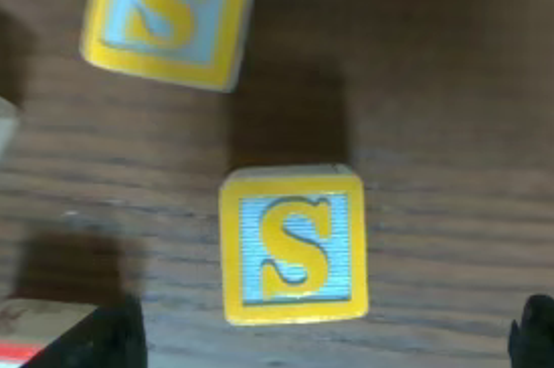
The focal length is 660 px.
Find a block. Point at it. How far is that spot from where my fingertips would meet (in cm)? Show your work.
Where the fingertips would meet: pixel (317, 334), depth ≈ 9.5 cm
Block: pixel (294, 276), depth ≈ 13.6 cm
Ahead = object depth - fingertip depth = 13.6 - 9.5 = 4.1 cm
Right of the fingertips ≈ -0.5 cm
Down from the fingertips ≈ 0.2 cm
Straight-line distance = √(ahead² + right² + down²) = √(4.1² + (-0.5)² + 0.2²) = 4.1 cm
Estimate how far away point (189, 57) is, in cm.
13.6
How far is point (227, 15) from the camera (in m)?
0.137
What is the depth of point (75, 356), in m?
0.073
